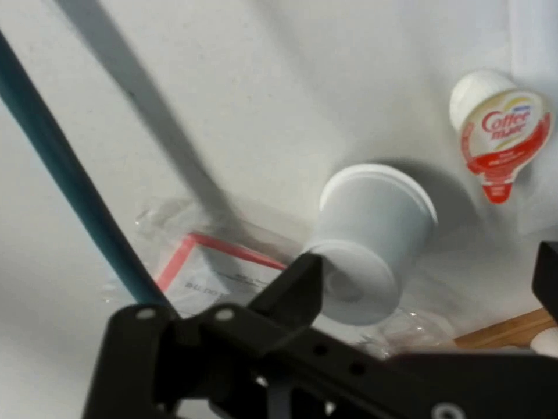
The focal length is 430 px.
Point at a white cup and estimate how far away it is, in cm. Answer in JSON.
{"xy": [374, 216], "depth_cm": 15.6}
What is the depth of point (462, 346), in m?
0.260
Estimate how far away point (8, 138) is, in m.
0.142
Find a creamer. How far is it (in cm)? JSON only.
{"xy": [501, 134], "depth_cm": 15.2}
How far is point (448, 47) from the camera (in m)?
0.158
